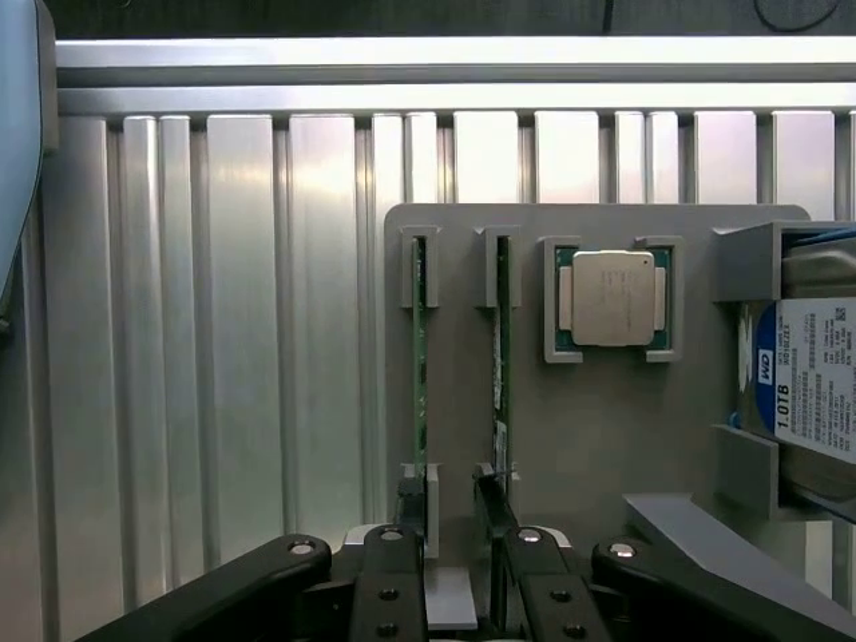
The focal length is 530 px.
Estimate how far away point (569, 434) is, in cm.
25.3
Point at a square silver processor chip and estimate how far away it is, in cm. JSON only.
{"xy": [613, 290], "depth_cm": 23.8}
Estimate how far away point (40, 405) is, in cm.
25.3
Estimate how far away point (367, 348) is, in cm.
25.7
